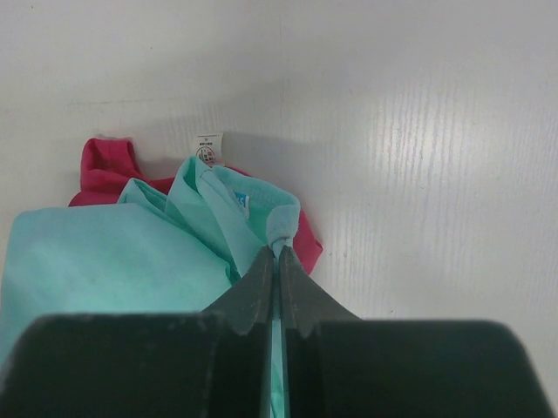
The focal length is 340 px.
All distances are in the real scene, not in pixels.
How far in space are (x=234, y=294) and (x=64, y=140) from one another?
11.28 inches

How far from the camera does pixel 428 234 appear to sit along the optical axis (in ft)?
0.86

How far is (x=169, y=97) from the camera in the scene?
266mm

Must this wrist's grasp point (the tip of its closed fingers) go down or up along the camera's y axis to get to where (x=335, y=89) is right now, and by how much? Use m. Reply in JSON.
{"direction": "up", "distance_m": 0.106}

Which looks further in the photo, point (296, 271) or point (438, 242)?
point (438, 242)

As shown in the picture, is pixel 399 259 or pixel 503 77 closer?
pixel 503 77

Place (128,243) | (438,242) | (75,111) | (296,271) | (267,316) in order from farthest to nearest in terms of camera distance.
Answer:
(75,111), (438,242), (128,243), (296,271), (267,316)

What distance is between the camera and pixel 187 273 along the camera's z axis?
20.8 centimetres

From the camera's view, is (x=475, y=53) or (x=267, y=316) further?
(x=475, y=53)

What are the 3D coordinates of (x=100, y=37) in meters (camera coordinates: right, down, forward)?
(-0.139, -0.137, 0.260)

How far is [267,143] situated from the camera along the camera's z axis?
0.26 m

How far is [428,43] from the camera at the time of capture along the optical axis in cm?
22.0

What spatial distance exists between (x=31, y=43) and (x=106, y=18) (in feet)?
0.24

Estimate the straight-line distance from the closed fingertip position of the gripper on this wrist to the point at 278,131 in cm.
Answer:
13.6

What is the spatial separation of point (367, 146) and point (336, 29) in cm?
8.3

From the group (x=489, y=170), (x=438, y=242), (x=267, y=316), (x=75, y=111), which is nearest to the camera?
(x=267, y=316)

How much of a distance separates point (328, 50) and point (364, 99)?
41mm

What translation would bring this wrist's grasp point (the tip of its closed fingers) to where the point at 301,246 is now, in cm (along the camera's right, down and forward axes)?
(1.8, 0.8, 12.1)

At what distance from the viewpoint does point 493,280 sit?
0.27 meters

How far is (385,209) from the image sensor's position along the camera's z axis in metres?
0.26

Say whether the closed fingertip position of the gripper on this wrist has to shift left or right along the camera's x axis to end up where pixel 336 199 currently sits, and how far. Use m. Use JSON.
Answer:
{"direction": "right", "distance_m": 0.046}

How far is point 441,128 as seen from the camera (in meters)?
0.23

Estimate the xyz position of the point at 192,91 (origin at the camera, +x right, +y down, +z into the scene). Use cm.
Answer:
(-6.8, -9.4, 26.1)

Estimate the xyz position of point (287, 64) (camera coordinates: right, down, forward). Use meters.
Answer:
(0.005, -0.107, 0.241)

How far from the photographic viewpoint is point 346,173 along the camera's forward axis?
0.26 meters

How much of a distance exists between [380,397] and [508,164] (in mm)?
260

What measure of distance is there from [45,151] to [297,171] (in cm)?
23.1
